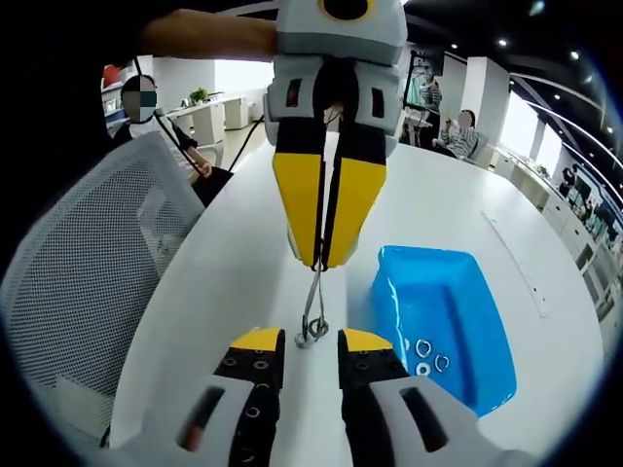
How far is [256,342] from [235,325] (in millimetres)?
96

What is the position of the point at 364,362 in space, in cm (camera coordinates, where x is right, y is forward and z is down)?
(2.1, 7.2, 5.2)

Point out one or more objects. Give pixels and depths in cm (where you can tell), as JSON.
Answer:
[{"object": "tweezers", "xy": [316, 291]}, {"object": "washers", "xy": [312, 334], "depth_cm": 16.9}, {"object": "container", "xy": [477, 291], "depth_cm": 16.0}]

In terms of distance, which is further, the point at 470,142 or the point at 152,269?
the point at 470,142

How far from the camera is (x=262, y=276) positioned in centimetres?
21.4

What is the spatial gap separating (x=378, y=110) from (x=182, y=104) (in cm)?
410.6

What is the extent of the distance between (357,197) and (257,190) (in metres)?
0.300

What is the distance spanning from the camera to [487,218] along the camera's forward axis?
0.349 meters

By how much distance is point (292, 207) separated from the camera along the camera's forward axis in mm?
80

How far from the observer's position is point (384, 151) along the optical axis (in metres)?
0.084

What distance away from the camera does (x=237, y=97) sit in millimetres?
3085

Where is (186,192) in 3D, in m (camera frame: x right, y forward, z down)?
(-0.197, 0.270, -0.070)

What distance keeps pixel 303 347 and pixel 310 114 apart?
0.172 metres

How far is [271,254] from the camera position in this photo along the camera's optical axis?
23.9 centimetres

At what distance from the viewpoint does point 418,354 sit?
0.149 m

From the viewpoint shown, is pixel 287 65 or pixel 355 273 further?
pixel 355 273

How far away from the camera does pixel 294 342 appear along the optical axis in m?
0.163

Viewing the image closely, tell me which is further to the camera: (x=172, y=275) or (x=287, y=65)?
(x=172, y=275)
